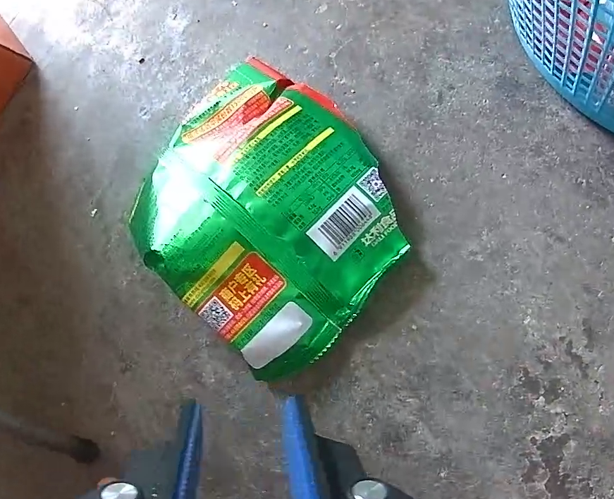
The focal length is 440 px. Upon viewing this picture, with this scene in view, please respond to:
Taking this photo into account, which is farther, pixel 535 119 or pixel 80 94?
pixel 80 94

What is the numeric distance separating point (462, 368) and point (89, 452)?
12.62 inches

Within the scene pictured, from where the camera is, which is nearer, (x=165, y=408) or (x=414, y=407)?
(x=414, y=407)

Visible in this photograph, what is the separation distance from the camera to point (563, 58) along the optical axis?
0.661 ft

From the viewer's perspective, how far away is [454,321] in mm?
255

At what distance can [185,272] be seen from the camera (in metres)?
0.265

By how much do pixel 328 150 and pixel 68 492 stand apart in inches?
15.51

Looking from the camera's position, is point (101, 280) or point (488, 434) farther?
point (101, 280)

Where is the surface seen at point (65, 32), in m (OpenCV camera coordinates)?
(-0.309, -0.309, 0.472)

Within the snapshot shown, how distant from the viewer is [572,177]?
0.794ft

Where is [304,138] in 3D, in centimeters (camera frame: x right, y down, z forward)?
(0.0, -7.0, 27.1)

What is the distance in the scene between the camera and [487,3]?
27.9 cm

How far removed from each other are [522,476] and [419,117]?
24.1cm

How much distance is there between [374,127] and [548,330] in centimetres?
17.5

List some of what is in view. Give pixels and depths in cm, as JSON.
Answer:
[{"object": "concrete floor", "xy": [562, 370], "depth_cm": 22.5}]

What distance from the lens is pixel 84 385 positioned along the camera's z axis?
1.146ft

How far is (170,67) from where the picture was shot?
379 mm

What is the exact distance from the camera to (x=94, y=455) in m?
0.327
